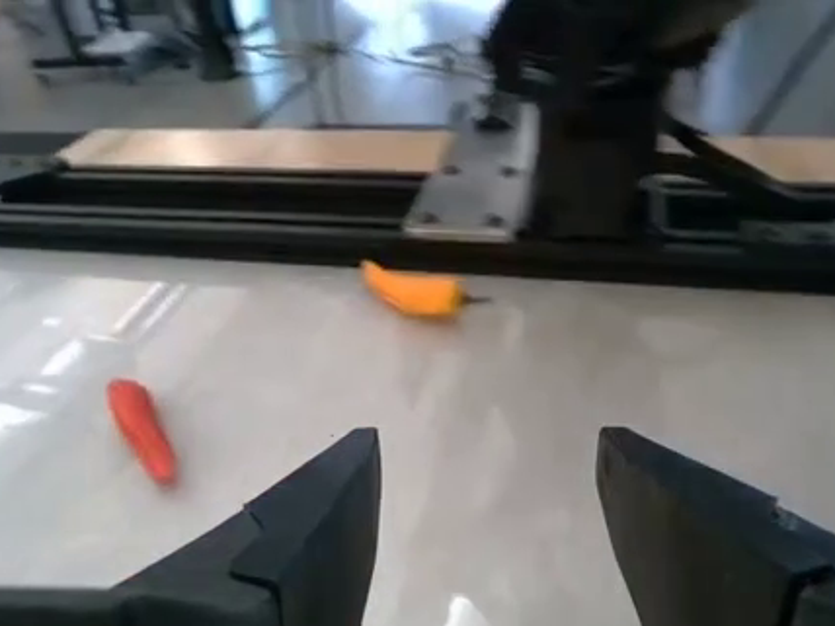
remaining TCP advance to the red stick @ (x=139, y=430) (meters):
0.10
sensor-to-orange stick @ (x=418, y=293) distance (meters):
0.27
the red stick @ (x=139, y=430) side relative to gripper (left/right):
left
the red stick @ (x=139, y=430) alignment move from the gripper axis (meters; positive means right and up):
(-0.11, -0.04)
